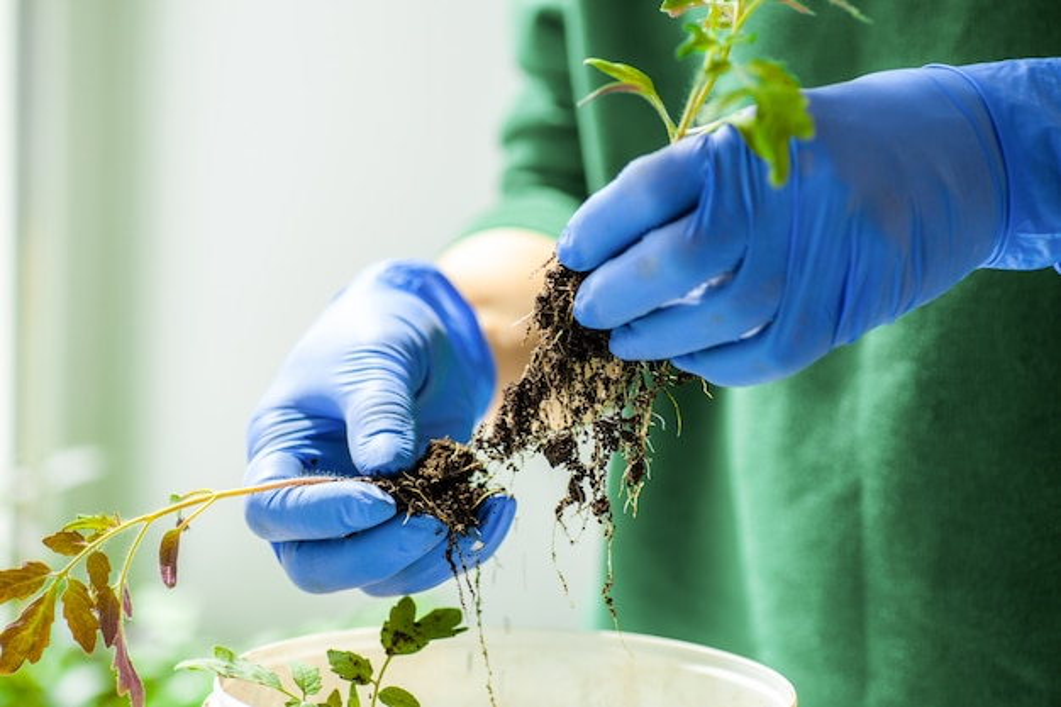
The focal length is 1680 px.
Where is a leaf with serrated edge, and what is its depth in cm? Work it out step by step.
Position in the image: (80, 614)
Edges: (70, 577), (90, 651)
Span in pixels = sqrt((90 - 70)^2 + (651 - 577)^2) = 77 px
True span: about 2.5 cm
Distance = focal length * true span / span in pixels = 1680 * 2.5 / 77 = 54.5 cm
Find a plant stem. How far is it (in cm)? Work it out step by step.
Position in the image: (177, 507)
Edges: (55, 575), (336, 477)
Span in pixels = sqrt((336 - 55)^2 + (575 - 477)^2) = 298 px
True span: about 10.3 cm
Distance = focal length * true span / span in pixels = 1680 * 10.3 / 298 = 58.1 cm
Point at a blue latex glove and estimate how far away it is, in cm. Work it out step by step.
Position in the image: (826, 222)
Edges: (575, 311), (1060, 134)
Span in pixels = sqrt((1060 - 575)^2 + (311 - 134)^2) = 516 px
True span: about 17.3 cm
Distance = focal length * true span / span in pixels = 1680 * 17.3 / 516 = 56.3 cm
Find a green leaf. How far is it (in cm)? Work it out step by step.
Position in the image: (773, 116)
Edges: (768, 61), (780, 185)
Span in pixels = sqrt((780 - 768)^2 + (185 - 61)^2) = 125 px
True span: about 3.5 cm
Distance = focal length * true span / span in pixels = 1680 * 3.5 / 125 = 47.0 cm
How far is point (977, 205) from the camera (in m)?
0.579
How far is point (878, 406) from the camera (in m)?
0.741
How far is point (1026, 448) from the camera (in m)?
0.714
